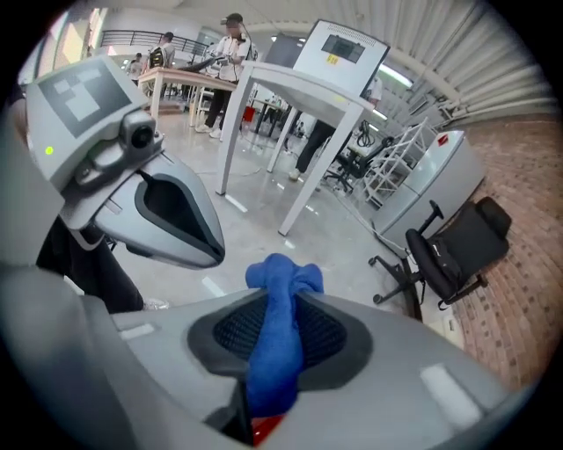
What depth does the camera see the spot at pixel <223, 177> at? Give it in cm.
The spot at pixel <223, 177> lies at roughly 75.0 centimeters from the camera.

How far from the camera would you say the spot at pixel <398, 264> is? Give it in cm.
In camera coordinates, the spot at pixel <398, 264> has a depth of 104.9 centimeters.

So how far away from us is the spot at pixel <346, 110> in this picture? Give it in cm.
The depth of the spot at pixel <346, 110> is 37.0 centimeters.

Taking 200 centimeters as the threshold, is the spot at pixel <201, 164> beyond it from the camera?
no

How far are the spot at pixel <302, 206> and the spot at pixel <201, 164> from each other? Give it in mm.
Taking depth into account, the spot at pixel <302, 206> and the spot at pixel <201, 164> are 980 millimeters apart.

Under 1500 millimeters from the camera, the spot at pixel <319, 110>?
yes

